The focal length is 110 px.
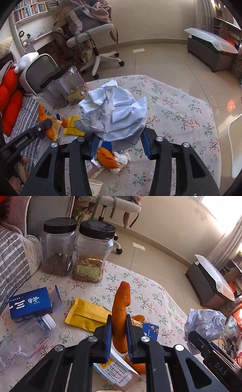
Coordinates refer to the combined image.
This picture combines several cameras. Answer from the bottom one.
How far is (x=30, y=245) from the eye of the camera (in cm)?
20.0

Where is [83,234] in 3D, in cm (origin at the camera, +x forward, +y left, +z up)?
(21.5, 8.4, 13.4)

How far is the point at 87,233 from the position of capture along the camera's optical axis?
0.211 m

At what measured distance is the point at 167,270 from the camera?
1.194 meters

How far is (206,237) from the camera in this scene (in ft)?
3.921

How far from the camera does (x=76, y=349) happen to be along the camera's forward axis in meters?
0.061

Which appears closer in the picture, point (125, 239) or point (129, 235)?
point (125, 239)

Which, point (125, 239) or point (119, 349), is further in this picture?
point (125, 239)

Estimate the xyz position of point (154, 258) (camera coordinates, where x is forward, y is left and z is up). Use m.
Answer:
(1.279, -0.425, 0.447)

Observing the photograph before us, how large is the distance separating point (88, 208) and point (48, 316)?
1.357 m

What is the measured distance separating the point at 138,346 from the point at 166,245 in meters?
1.804

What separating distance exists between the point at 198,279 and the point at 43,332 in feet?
4.789

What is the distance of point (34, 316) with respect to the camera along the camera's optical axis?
177mm

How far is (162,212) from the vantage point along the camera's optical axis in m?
1.164

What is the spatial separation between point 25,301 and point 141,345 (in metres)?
0.238

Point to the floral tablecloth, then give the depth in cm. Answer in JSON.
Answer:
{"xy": [149, 298], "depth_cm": 36.9}

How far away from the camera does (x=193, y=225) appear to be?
3.776 ft

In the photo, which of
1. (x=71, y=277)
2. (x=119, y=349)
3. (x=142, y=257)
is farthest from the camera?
(x=142, y=257)
